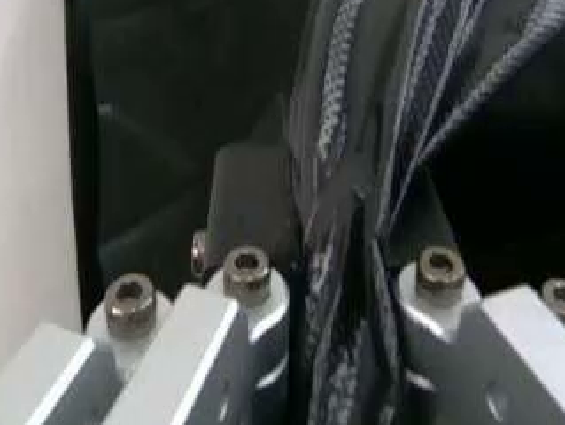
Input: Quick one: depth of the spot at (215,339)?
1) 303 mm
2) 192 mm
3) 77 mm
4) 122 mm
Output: 3) 77 mm
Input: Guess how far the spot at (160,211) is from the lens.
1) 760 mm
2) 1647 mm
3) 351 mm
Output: 3) 351 mm
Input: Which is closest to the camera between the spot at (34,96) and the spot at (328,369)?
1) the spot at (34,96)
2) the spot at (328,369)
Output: 2) the spot at (328,369)
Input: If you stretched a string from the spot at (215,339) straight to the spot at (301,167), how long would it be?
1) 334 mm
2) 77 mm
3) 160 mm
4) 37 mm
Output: 4) 37 mm
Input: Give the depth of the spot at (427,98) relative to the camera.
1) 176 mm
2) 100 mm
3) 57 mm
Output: 2) 100 mm
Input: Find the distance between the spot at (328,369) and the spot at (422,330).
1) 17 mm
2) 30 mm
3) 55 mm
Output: 1) 17 mm
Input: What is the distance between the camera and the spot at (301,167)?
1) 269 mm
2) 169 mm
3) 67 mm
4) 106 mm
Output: 4) 106 mm
